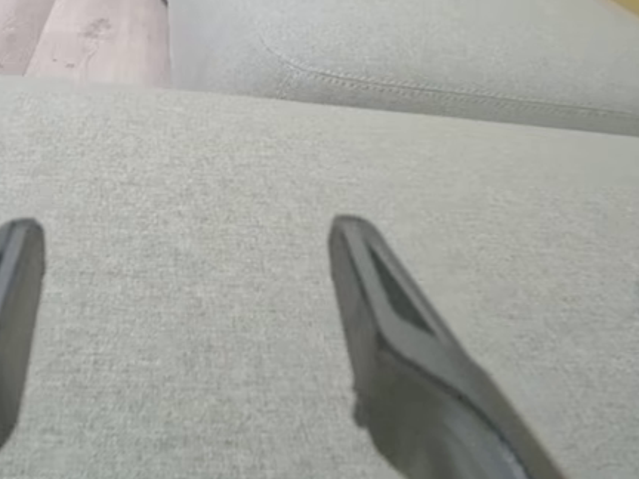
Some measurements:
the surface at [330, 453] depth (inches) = 8.3
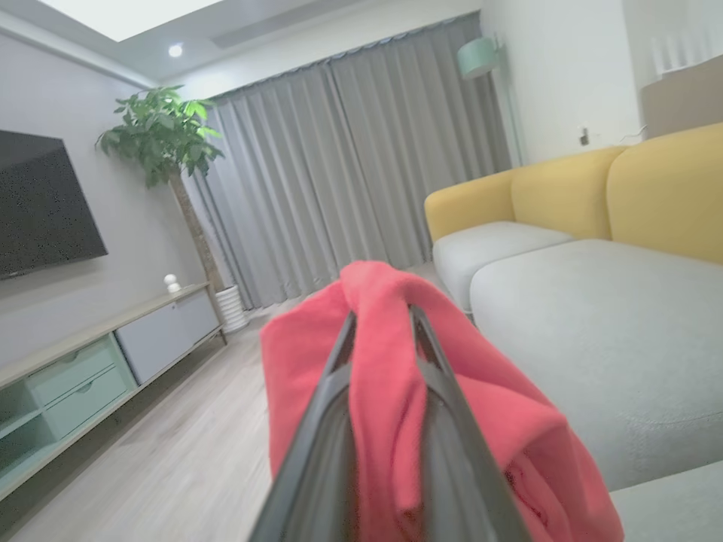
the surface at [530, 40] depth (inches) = 94.2
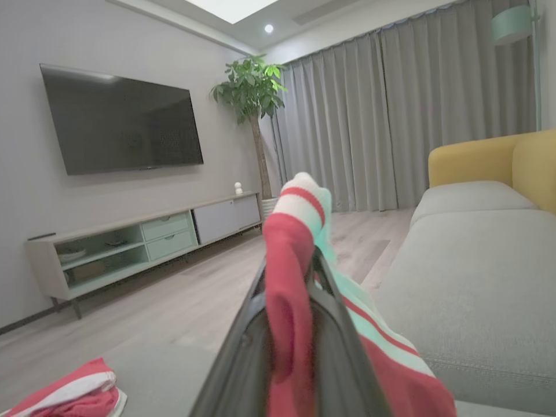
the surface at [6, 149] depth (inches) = 69.6
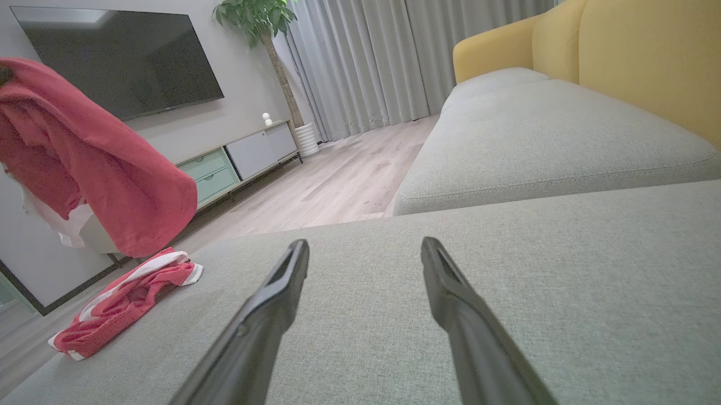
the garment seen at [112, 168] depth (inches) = 13.0
